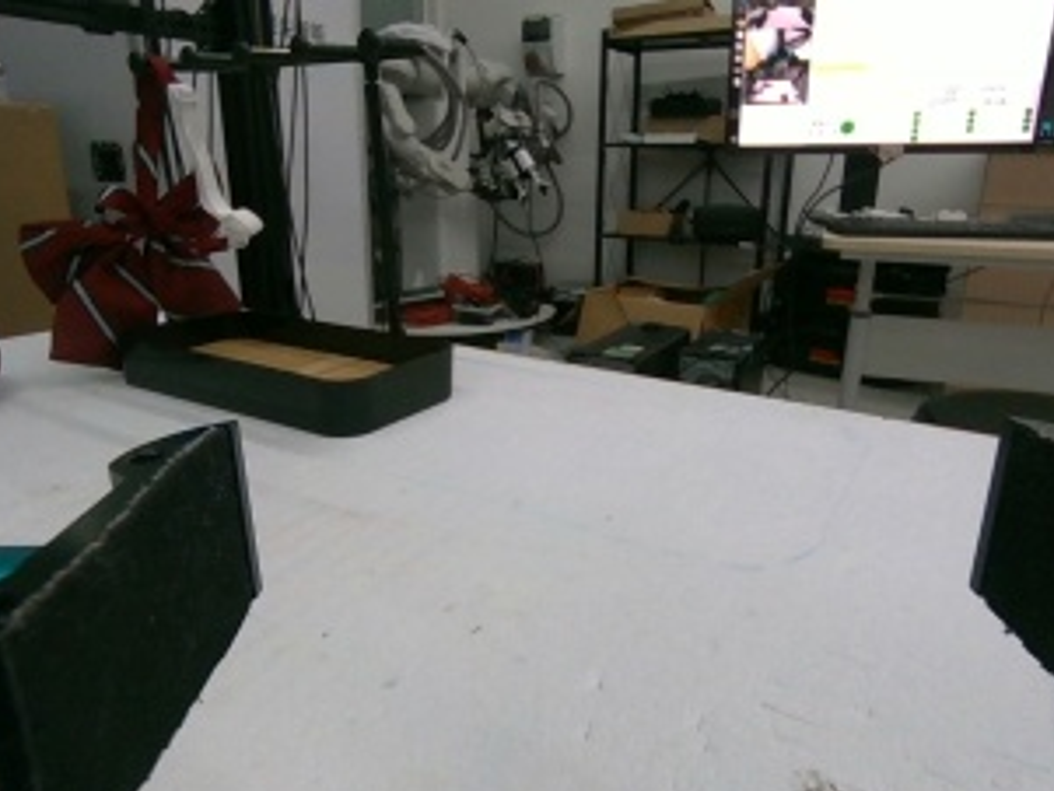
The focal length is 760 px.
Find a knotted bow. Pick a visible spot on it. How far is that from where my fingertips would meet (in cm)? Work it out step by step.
Where the fingertips would meet: pixel (592, 462), depth ≈ 11.2 cm
Knotted bow: pixel (120, 271), depth ≈ 46.8 cm
Ahead = object depth − fingertip depth = 46.8 − 11.2 = 35.6 cm
Right of the fingertips ≈ -26.3 cm
Down from the fingertips ≈ -9.7 cm
Straight-line distance = √(ahead² + right² + down²) = √(35.6² + (-26.3)² + (-9.7)²) = 45.3 cm
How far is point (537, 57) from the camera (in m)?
3.147
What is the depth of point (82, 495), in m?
0.315
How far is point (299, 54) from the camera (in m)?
0.429
